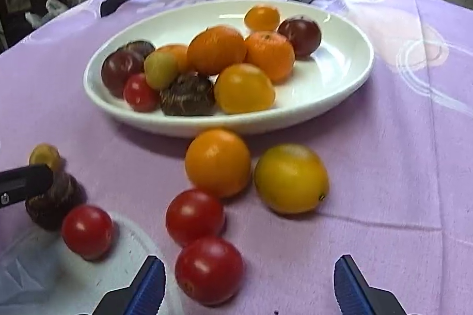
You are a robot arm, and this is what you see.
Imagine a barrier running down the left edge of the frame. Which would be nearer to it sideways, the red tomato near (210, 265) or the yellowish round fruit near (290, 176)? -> The red tomato
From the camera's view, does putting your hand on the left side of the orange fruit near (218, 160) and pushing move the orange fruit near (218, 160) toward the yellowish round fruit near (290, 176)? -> Yes
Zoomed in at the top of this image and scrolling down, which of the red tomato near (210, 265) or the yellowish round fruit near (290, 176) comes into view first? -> The yellowish round fruit
